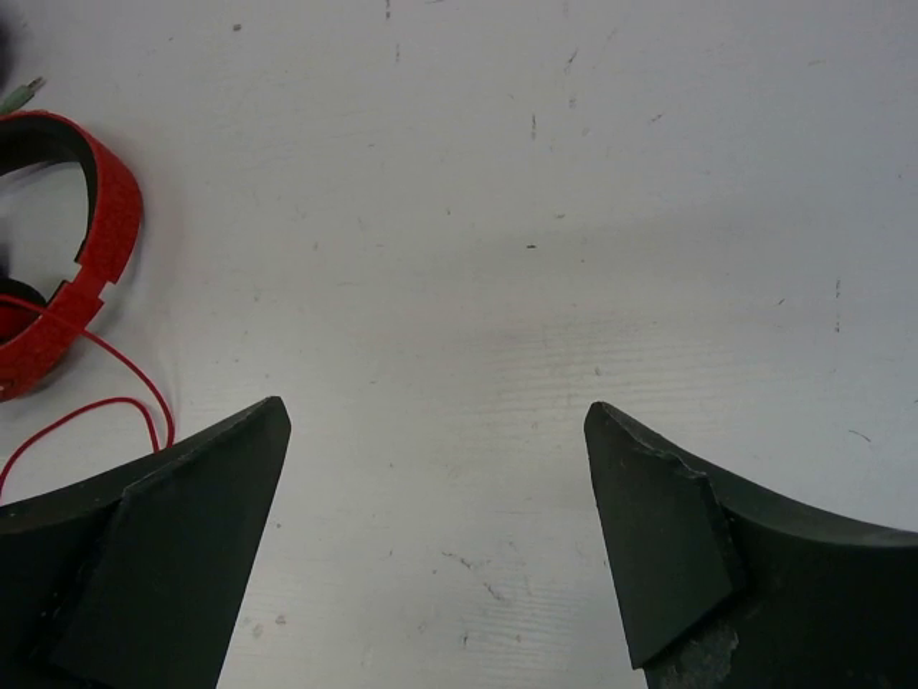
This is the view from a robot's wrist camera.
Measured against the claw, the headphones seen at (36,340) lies left.
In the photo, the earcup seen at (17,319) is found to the left of the gripper.
